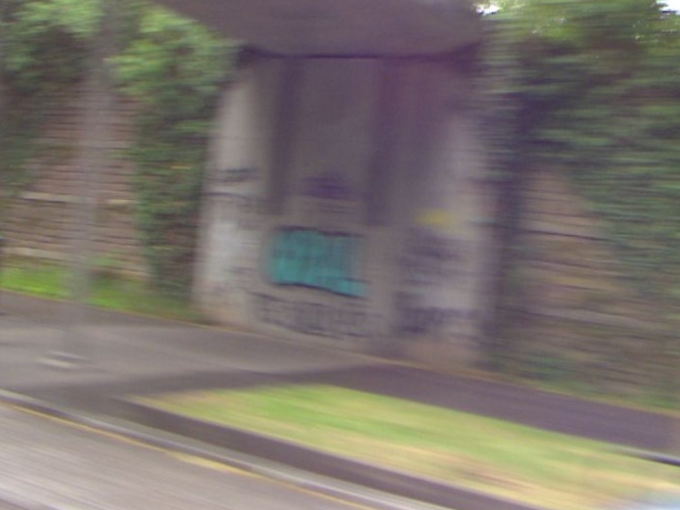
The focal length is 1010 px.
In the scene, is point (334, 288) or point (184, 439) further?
point (334, 288)

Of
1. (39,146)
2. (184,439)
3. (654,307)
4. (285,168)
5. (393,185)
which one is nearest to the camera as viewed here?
(184,439)

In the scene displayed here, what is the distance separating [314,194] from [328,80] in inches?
66.3

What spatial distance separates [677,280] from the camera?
41.1 feet

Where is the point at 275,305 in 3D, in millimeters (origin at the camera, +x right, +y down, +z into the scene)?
(-981, 767, 16099)

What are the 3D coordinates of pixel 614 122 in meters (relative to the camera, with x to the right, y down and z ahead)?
(3.74, -1.75, 13.46)

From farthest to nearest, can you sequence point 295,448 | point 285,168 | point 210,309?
1. point 210,309
2. point 285,168
3. point 295,448

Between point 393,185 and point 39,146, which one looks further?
point 39,146

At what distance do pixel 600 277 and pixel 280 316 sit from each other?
5224mm

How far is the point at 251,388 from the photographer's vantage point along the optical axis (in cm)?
1115

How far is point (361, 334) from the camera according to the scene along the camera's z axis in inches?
587

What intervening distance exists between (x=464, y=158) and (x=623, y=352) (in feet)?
11.6

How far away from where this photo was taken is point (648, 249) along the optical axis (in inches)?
505

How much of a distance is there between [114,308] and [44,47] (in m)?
7.85

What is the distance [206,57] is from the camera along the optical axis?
17.8 meters

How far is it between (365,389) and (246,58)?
292 inches

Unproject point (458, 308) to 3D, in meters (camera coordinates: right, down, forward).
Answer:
(1.70, 0.73, 14.26)

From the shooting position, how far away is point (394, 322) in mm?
14845

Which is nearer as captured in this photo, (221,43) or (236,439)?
(236,439)

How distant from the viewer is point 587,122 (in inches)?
543

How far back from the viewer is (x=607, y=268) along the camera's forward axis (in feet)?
43.4

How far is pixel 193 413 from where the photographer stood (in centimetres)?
923

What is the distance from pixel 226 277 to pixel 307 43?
427 centimetres
